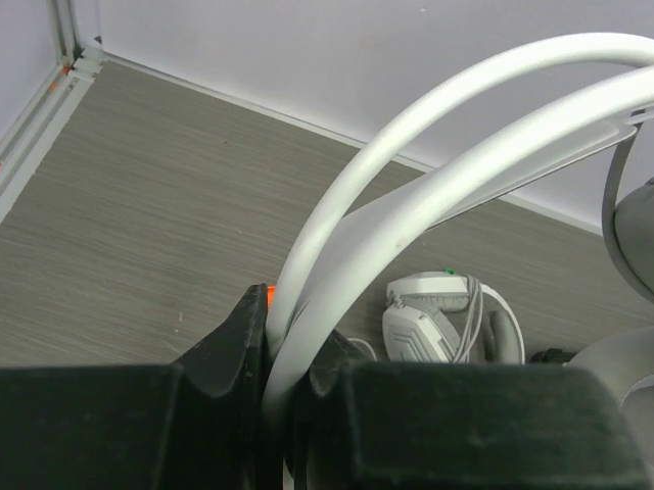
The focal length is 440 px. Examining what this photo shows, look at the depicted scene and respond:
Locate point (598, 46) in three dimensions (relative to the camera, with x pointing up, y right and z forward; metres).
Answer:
(0.044, 0.060, 0.104)

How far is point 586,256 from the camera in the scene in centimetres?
82.1

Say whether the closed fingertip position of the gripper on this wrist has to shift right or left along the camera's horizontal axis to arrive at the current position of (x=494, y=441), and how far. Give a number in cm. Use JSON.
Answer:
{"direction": "right", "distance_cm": 2.9}

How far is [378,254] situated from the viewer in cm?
8.1

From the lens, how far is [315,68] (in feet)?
2.207

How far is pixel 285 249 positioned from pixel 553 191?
20.18 inches

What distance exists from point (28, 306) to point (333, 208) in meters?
0.509

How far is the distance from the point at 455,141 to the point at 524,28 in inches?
8.13

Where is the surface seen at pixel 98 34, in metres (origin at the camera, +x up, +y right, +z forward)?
(0.336, -0.362, 0.666)

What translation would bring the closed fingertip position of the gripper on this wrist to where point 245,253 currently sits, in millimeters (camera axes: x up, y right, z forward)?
(7, -94, 446)

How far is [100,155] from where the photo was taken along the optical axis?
1.924ft

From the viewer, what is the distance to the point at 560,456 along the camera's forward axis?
0.103ft

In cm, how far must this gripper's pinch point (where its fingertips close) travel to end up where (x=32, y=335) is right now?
44.5

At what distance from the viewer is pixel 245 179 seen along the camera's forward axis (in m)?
0.650

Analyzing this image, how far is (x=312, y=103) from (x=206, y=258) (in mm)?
324

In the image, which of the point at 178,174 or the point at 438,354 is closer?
the point at 438,354

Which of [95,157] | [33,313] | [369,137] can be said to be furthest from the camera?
[369,137]

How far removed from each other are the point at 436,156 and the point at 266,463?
2.482 ft

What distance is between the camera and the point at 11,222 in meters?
0.503

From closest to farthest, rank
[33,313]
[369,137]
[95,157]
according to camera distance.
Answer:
[33,313] < [95,157] < [369,137]

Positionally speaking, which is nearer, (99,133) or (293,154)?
(99,133)

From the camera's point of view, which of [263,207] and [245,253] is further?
[263,207]

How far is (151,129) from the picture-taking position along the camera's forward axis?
0.635m

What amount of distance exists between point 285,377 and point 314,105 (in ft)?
2.270

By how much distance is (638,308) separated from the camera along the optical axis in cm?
80.2

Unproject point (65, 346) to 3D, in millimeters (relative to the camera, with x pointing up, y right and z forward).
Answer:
(-114, -292, 464)

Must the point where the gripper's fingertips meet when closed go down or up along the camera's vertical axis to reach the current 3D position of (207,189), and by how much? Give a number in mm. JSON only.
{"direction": "up", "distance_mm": 99}
